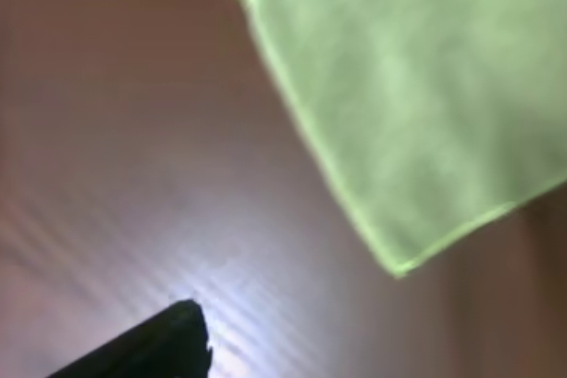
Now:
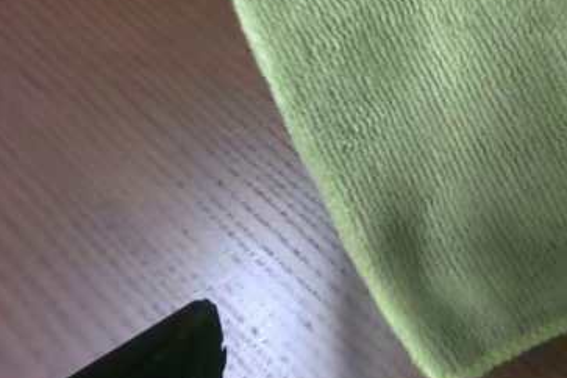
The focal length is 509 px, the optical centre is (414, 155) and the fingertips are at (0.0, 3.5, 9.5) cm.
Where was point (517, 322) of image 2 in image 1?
[440, 227]
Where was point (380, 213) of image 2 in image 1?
[354, 168]
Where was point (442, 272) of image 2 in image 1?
[390, 199]
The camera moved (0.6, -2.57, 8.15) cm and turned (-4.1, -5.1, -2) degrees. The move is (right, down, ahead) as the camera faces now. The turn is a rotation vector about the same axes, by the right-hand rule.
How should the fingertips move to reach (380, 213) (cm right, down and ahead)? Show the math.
Same point in image 1: (354, 168)
Lens distortion: small
With the camera's turn undone = (354, 168) rotated by (4.1, 5.1, 2) degrees = (400, 130)
Parallax in y = 130 - 213 = -83 px
Pixels from centre = 130 - 155 = -25 px
Depth = (focal length * move down - pixels from centre * move ahead) / parallax = (509 * (-2.57) - (-25) * 8.15) / (-83) = (-1308.13 - (-203.75)) / (-83) = -1104.38 / (-83) = 13.3 cm
Right of the camera = (x - centre x) * depth / focal length = (380 - 414) * 13.3 / 509 = -0.9 cm
Down from the camera = (y - centre y) * depth / focal length = (213 - 155) * 13.3 / 509 = 1.5 cm
From the fingertips = (right, down, depth) - fingertips = (-0.9, 1.5, 13.3) - (0.0, 3.5, 9.5) = (-0.9, -2.0, 3.8) cm
If I closed now, would that point be between the fingertips? no
